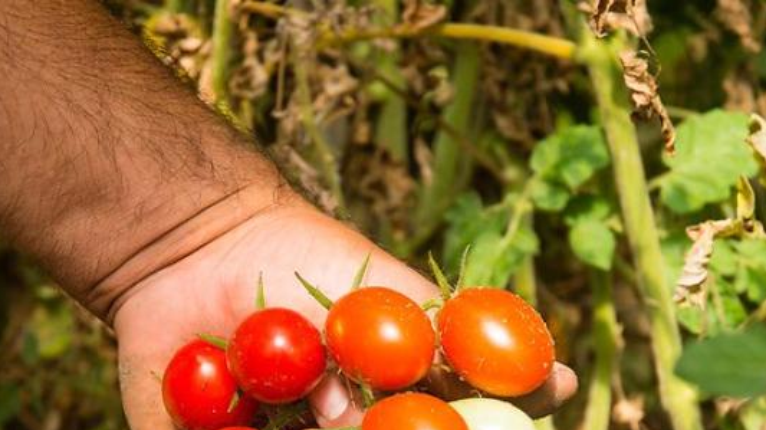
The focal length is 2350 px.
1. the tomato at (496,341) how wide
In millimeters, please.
31 mm
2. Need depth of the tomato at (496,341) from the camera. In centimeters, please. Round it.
57 cm
